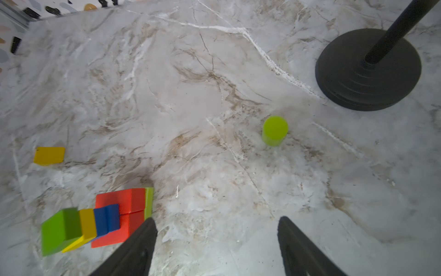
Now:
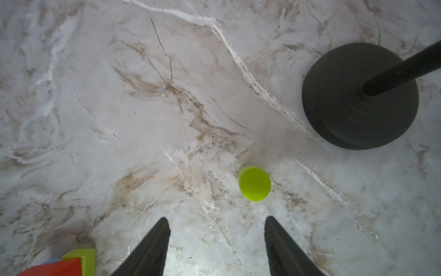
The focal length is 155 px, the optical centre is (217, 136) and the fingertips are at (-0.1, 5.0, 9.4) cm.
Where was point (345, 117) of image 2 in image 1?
[352, 82]
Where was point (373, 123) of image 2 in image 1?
[379, 85]
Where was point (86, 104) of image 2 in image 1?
[154, 90]
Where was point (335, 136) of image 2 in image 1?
[345, 98]
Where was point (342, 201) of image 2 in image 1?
[356, 153]
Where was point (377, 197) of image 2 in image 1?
[391, 149]
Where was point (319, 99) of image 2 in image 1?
[329, 72]
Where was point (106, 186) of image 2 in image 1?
[163, 143]
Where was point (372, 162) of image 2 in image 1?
[383, 120]
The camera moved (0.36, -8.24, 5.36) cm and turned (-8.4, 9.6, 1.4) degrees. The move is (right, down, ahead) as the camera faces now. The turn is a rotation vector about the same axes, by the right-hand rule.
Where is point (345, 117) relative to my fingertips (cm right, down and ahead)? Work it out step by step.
Match in image 1: (352, 82)
Lens distortion: small
Corrected for the turn = (352, 82) rotated by (8.4, -9.6, -1.4) degrees = (317, 61)
Disparity in y = 61 - 117 = -56 px
Pixels from centre = 61 - 136 = -75 px
Depth = (focal length × move down - pixels from centre × move ahead) / disparity = (155 × (-8.24) - (-75) × 5.36) / (-56) = (-1277.2 - (-402)) / (-56) = -875.2 / (-56) = 15.6 cm
Right of the camera = (x - centre x) × depth / focal length = (345 - 217) × 15.6 / 155 = 12.9 cm
Down from the camera = (y - centre y) × depth / focal length = (117 - 136) × 15.6 / 155 = -1.9 cm
Offset = (right, down, depth) - fingertips = (12.9, -1.9, 15.6) - (-0.1, 5.0, 9.4) = (13.0, -6.9, 6.2) cm
Would closing now pinch that exact spot? no
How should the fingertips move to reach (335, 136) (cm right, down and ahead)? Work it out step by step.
Match in image 1: (345, 98)
Lens distortion: small
Corrected for the turn = (345, 98) rotated by (8.4, -9.6, -1.4) degrees = (310, 76)
Disparity in y = 76 - 136 = -60 px
Pixels from centre = 76 - 136 = -60 px
Depth = (focal length × move down - pixels from centre × move ahead) / disparity = (155 × (-8.24) - (-60) × 5.36) / (-60) = (-1277.2 - (-321.6)) / (-60) = -955.6 / (-60) = 15.9 cm
Right of the camera ≈ 12.2 cm
Down from the camera ≈ -0.1 cm
Offset = (right, down, depth) - fingertips = (12.2, -0.1, 15.9) - (-0.1, 5.0, 9.4) = (12.3, -5.1, 6.5) cm
Would closing now pinch that exact spot? no
